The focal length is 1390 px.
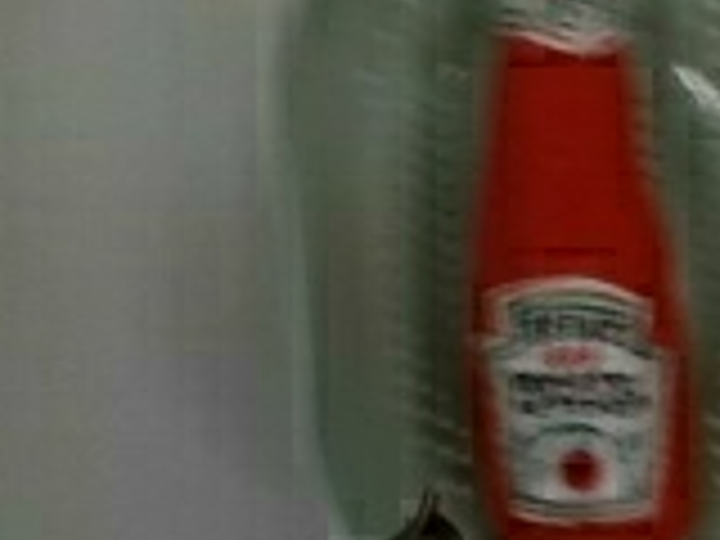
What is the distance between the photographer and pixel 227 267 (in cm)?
46.5

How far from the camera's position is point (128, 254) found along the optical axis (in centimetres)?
46.9

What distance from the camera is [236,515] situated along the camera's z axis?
0.449 metres

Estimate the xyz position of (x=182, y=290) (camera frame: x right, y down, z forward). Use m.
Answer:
(-0.058, 0.007, 0.466)

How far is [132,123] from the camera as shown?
0.470 meters

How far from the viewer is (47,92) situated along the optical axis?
47.2cm

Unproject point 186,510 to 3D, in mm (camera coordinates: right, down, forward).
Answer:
(-55, 77, 451)

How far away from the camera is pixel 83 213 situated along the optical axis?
18.52 inches

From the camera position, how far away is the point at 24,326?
1.530 feet

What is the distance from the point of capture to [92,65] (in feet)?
1.546

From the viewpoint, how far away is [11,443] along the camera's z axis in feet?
1.508
